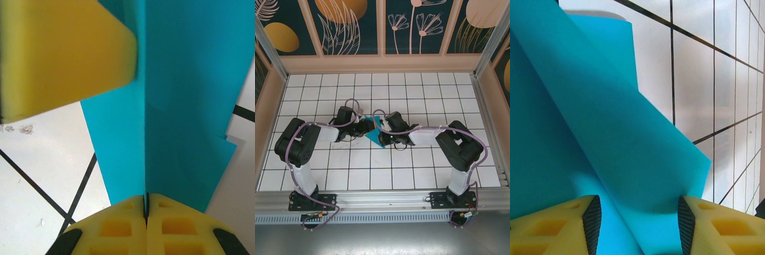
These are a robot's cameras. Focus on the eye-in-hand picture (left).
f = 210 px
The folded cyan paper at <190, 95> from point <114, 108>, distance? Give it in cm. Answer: 4.3cm
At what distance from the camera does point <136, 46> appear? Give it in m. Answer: 0.068m
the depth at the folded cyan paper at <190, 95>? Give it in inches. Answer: 3.6in
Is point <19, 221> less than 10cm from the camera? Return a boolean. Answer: false
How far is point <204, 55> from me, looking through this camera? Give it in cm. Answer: 8.9cm
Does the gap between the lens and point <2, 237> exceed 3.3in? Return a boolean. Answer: true
